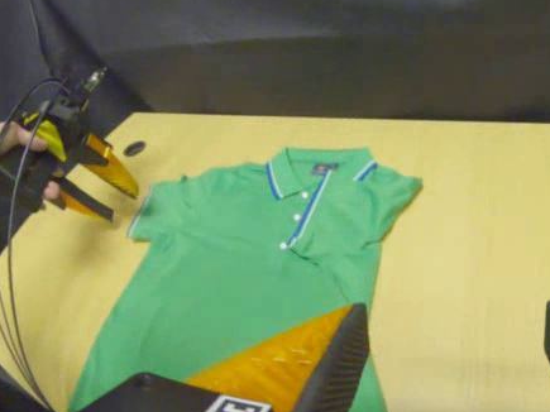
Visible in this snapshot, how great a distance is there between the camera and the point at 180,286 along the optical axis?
0.510 meters

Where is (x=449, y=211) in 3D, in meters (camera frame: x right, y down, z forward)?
(0.218, 0.012, 0.480)

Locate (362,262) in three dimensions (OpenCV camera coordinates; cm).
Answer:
(9.6, 7.4, 45.7)

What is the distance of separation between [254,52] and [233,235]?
368 millimetres

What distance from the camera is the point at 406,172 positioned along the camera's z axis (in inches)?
22.23

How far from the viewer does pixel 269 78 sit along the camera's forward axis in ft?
2.370

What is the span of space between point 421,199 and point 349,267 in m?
0.155

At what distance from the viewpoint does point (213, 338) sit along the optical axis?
439 millimetres

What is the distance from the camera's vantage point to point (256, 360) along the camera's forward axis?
123 millimetres

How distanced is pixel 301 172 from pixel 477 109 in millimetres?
318

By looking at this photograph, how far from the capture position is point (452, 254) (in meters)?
0.431

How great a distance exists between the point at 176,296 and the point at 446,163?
435 mm

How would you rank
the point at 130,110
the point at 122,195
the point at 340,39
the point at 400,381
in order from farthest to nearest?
the point at 130,110
the point at 122,195
the point at 340,39
the point at 400,381

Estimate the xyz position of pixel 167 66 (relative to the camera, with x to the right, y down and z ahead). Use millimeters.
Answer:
(-251, -309, 805)

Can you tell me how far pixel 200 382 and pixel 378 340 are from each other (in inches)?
12.31

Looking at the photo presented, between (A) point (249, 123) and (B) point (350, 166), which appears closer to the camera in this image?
(B) point (350, 166)

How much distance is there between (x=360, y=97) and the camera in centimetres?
67.4

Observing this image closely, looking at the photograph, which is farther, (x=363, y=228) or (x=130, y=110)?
(x=130, y=110)

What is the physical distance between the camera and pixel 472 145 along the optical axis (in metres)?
0.564

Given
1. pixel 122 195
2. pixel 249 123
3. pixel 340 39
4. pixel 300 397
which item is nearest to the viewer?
pixel 300 397

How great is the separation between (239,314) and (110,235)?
30.8 cm

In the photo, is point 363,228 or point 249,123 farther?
point 249,123

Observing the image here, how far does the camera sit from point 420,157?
1.907ft
